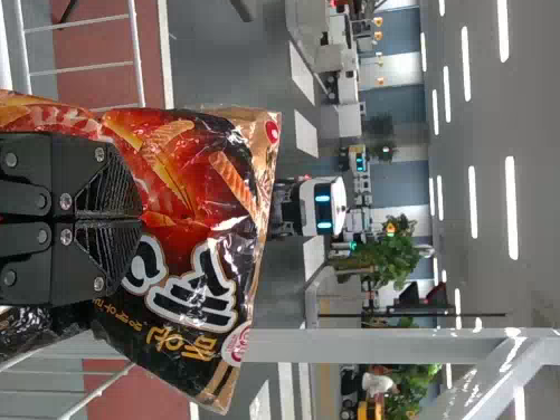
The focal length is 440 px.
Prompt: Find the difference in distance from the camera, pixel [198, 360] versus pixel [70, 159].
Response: 7.5 cm

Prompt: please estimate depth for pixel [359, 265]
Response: 661.5 cm

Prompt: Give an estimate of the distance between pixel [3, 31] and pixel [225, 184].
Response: 19.5 cm

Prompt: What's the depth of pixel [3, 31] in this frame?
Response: 28.4 cm

